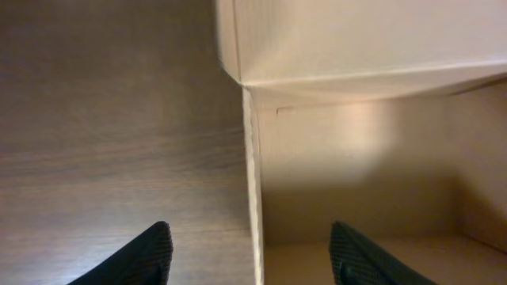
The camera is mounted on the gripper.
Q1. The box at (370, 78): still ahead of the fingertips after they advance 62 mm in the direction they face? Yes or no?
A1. yes

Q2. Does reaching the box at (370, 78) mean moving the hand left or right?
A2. right

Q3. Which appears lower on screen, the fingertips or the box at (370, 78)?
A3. the fingertips

